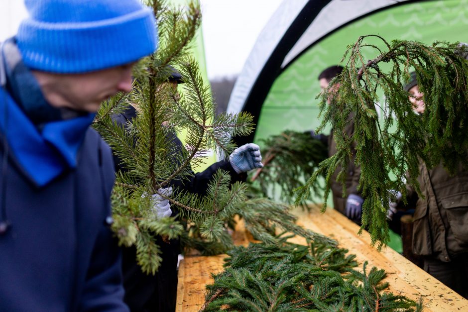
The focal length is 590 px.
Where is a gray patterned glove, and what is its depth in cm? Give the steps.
Position in the image: (246, 158)
Endpoints: (231, 164), (259, 152)
Span in pixels = √((259 − 231)² + (164 − 152)²) = 30 px
Actual span ≈ 9.8 cm
Depth = focal length × actual span / span in pixels = 590 × 9.8 / 30 = 192.7 cm
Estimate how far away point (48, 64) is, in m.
1.242
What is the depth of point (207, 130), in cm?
160.1
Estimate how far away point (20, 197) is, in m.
1.261
